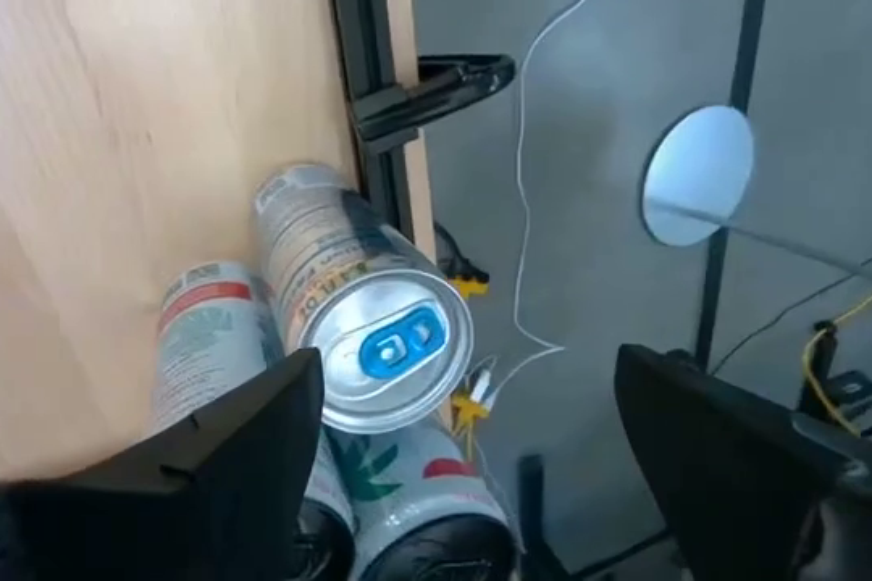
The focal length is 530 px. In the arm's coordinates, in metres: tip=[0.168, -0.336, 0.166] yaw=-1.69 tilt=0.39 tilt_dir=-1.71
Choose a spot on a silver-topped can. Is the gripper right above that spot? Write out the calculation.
Silver-topped can: at (368, 305)
Going straight down, the gripper lands at: (397, 307)
Offset right in the picture: about -0.008 m
Offset up in the picture: about 0.001 m
Picture right, in the arm's axes = (cos(yaw), sin(yaw)) = (cos(-1.69), sin(-1.69)) = (-0.119, -0.993)
Picture up, in the arm's axes = (-sin(yaw), cos(yaw)) = (0.993, -0.119)
Move = offset right * picture right + offset up * picture up = -0.008 * (-0.119, -0.993) + 0.001 * (0.993, -0.119) = (0.002, 0.008) m
New position = tip + move = (0.168, -0.336) + (0.002, 0.008) = (0.170, -0.328) m
Distance to move = sqrt(0.002^2 + 0.008^2) = 0.008 m
Lined up (within 0.02 m)? 0.008 < 0.02, so yes
